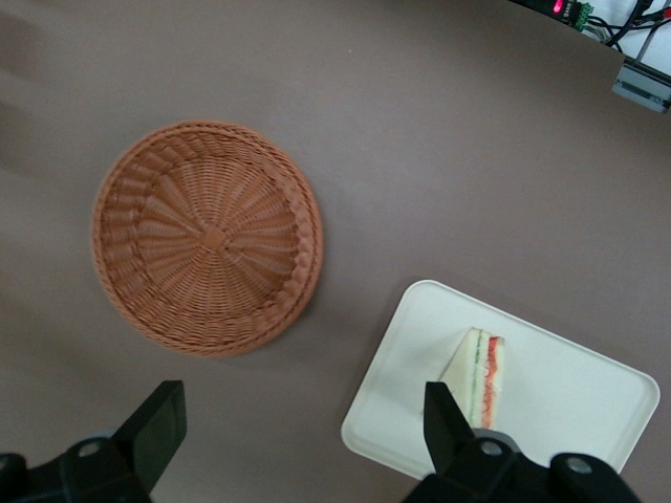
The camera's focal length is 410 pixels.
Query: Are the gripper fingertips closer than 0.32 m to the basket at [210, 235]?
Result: No.
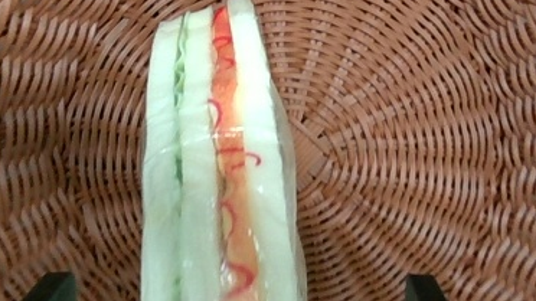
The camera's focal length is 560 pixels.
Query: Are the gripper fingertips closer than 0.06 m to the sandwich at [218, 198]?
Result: Yes.
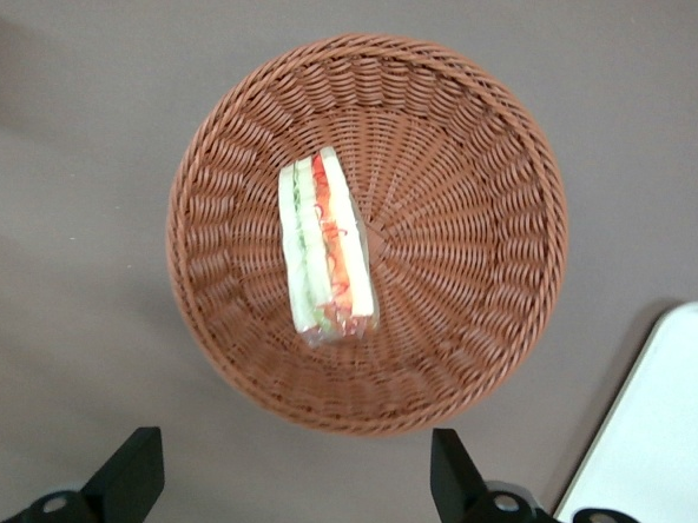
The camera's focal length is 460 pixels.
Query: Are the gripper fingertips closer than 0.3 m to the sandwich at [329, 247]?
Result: Yes.
